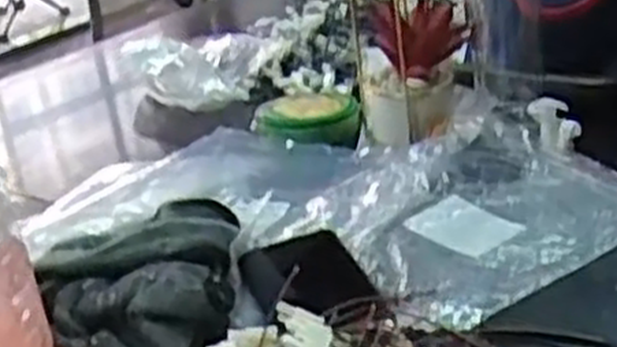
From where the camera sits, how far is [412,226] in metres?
0.786

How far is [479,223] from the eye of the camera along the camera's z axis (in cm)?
77.6

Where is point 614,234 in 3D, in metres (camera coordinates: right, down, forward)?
(0.230, 0.046, 0.733)

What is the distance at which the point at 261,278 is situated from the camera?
0.786 metres

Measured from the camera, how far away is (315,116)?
0.971 m

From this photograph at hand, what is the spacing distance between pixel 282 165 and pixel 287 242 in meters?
0.165

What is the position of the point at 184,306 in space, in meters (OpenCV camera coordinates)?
(-0.080, 0.086, 0.660)

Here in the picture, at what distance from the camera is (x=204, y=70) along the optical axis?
1.115m

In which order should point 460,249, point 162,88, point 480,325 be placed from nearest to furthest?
point 480,325, point 460,249, point 162,88

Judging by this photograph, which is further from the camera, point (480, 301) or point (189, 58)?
point (189, 58)

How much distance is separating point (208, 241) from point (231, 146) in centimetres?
26.3

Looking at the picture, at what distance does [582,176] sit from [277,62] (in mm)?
463

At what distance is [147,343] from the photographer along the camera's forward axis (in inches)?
26.08

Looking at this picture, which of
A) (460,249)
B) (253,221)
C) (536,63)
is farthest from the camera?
(536,63)

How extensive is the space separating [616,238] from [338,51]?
52.1 centimetres

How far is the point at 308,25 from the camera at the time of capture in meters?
1.196

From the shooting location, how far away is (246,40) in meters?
1.187

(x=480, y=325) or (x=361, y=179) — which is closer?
(x=480, y=325)

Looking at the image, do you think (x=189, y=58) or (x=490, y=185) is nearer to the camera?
(x=490, y=185)

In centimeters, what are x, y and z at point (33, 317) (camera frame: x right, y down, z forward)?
(-17.1, 9.0, 64.3)

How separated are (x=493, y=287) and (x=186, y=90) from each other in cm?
53.1

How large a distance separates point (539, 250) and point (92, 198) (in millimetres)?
416

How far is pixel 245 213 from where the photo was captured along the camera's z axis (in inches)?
34.13
